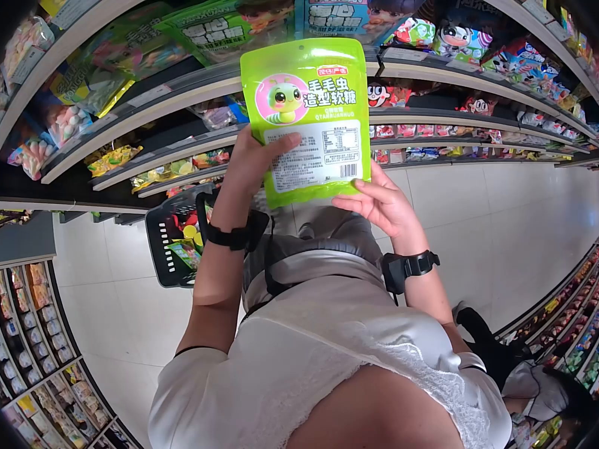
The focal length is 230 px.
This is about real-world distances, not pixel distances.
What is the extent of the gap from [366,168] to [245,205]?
0.196 meters

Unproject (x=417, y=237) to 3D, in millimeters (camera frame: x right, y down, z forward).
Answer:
(192, 20, 342)

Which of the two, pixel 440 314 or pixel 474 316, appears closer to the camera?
pixel 440 314

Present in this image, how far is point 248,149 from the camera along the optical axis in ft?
0.997

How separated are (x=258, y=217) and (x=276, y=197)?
0.202ft

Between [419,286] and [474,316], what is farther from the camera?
[474,316]

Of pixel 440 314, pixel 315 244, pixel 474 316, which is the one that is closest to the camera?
pixel 440 314

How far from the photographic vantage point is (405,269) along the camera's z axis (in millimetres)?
346

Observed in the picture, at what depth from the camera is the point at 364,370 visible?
17.0 cm

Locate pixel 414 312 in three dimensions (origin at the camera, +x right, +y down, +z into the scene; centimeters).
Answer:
(13.6, 10.4, 23.4)

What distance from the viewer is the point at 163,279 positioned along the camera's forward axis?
923 millimetres

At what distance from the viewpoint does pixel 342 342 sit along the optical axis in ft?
0.645

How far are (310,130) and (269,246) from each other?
0.287 metres

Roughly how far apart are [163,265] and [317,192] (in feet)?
3.053

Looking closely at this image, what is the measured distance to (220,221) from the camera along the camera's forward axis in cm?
32.1

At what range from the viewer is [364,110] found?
0.966 ft

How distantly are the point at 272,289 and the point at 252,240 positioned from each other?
9.2cm

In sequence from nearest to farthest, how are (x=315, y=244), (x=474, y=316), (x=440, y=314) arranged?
(x=440, y=314), (x=315, y=244), (x=474, y=316)

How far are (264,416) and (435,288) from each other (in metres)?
0.332

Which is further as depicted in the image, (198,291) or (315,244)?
(315,244)

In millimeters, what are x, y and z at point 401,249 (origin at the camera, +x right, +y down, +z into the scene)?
(171, 41, 357)

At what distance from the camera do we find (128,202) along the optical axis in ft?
2.992

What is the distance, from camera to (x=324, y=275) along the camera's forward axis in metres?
0.374
